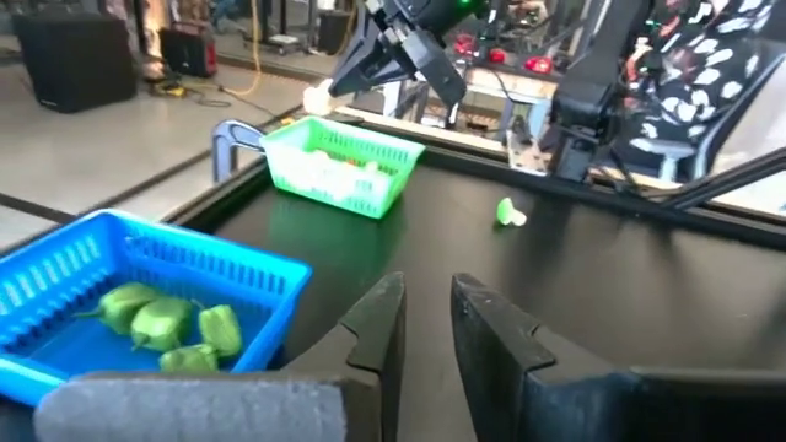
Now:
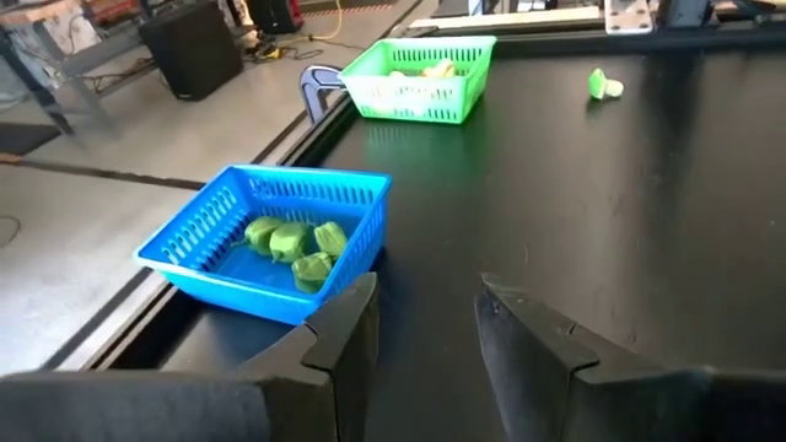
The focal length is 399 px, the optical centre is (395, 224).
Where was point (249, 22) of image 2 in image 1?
[157, 54]
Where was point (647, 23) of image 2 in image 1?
[543, 169]
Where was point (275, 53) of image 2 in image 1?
[178, 91]
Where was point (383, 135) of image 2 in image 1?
[295, 212]
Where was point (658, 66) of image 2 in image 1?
[548, 206]
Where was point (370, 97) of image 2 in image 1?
[289, 170]
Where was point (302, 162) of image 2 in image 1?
[195, 223]
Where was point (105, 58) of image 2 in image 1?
out of view
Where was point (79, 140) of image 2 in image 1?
out of view
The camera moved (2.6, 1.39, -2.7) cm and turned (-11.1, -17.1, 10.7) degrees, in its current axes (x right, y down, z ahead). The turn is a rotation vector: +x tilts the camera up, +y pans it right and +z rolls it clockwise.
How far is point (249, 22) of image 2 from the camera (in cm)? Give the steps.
Match in image 1: (157, 54)
Lens distortion: small
With the camera's turn undone = (157, 54) rotated by (11.1, 17.1, -10.7) degrees = (252, 21)
Parallax in x = 252 - 249 = 3 px, too small to triangulate
Estimated depth ~ 413.1 cm
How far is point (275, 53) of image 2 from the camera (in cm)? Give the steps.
Match in image 1: (178, 91)
Lens distortion: small
With the camera's turn undone = (178, 91) rotated by (11.1, 17.1, -10.7) degrees = (278, 52)
Parallax in x = 278 - 275 = 3 px, too small to triangulate
Estimated depth ~ 366.3 cm
